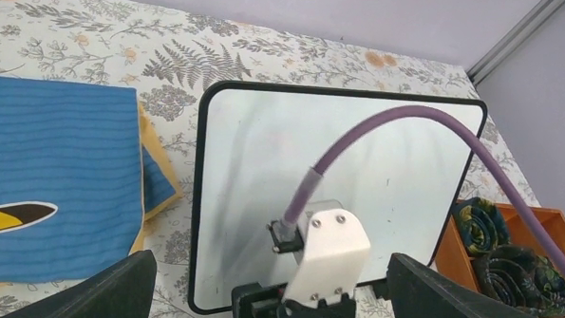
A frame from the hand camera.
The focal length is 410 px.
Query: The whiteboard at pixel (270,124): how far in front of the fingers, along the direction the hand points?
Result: 17 cm
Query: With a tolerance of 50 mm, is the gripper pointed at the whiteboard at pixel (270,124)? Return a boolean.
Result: false
